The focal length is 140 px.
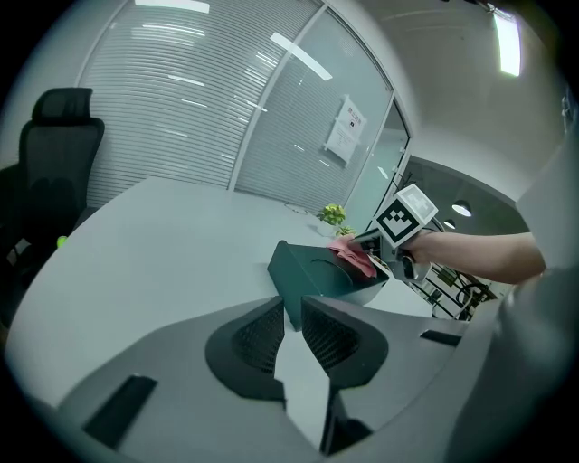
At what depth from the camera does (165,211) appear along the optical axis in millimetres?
300

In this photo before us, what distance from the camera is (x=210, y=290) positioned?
0.18 metres

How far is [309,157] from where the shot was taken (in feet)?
2.88

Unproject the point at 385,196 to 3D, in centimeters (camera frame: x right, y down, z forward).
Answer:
(141.4, -50.0, 175.8)

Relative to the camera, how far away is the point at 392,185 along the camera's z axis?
5.512ft

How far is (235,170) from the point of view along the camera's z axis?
68.6 cm

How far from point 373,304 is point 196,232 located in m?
0.46

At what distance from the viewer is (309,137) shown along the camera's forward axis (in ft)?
2.61

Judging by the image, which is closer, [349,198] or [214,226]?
[214,226]

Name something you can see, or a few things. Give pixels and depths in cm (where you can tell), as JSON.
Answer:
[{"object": "black office chair", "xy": [58, 153]}, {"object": "box", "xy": [312, 277], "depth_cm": 19.1}]

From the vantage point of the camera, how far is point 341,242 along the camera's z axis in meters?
0.33

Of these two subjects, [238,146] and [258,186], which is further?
[258,186]

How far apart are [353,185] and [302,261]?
1284 mm

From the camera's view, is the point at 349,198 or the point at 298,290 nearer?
the point at 298,290

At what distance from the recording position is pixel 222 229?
1.138 ft

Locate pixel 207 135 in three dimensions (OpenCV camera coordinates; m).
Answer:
(-0.408, -0.471, 0.534)

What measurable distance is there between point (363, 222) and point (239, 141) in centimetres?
192.1

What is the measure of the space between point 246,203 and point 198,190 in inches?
9.17
